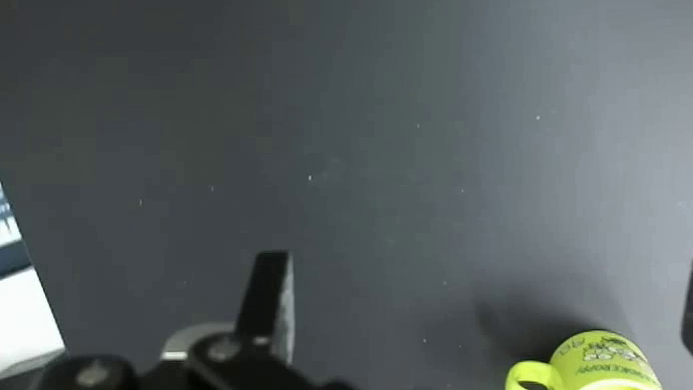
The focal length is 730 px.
Q1. Estimate depth: the spot at column 410, row 142.
A. 30.8 centimeters
B. 60.0 centimeters
A1. B.

Q2. How much distance separates the camera from the spot at column 428, row 258?
A. 61.9 centimeters
B. 100.1 centimeters
A2. A.

Q3. What's the camera's distance to the spot at column 63, row 389?
A. 18.2 centimeters
B. 5.9 centimeters
C. 10.4 centimeters
A3. C.

Q4. How distant is the spot at column 422, row 161 from the spot at column 428, row 258?
A. 4.7 centimeters
B. 8.3 centimeters
A4. B.

Q5. Please report the distance between the lens and the spot at column 631, row 250.
A. 17.4 centimeters
B. 26.1 centimeters
C. 39.1 centimeters
D. 58.7 centimeters
A5. D.

